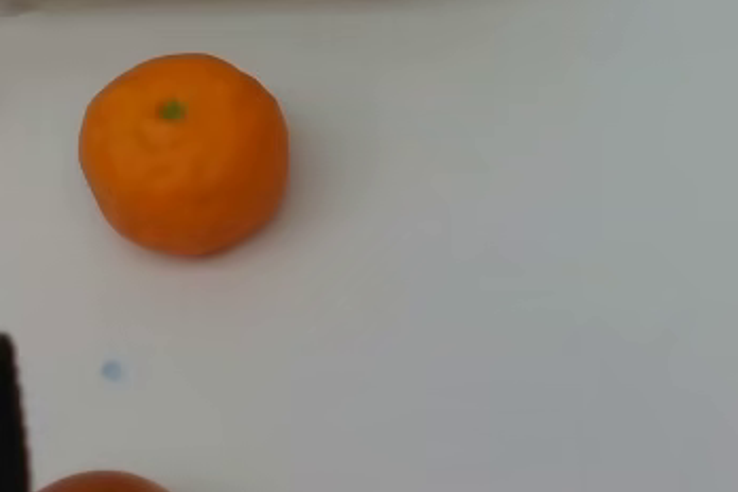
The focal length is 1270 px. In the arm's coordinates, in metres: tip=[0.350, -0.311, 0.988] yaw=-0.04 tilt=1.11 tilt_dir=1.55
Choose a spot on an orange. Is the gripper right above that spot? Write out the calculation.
Orange: pixel (183, 149)
Where the gripper would land: below the image
Error right in the image ≈ -0.091 m
Error up in the image ≈ 0.200 m
Image right, in the arm's axes = (cos(yaw), sin(yaw)) = (cos(-0.04), sin(-0.04)) = (0.999, -0.040)
Image up, in the arm's axes = (-sin(yaw), cos(yaw)) = (0.040, 0.999)
Move = error right × image right + error up × image up = -0.091 × (0.999, -0.040) + 0.200 × (0.040, 0.999) = (-0.083, 0.203) m
Target = tip + move = (0.350, -0.311) + (-0.083, 0.203) = (0.267, -0.108) m
Length of the move = √((-0.083)² + 0.203²) = 0.219 m
Lined up (within 0.02 m)? 0.219 ≥ 0.02, so no
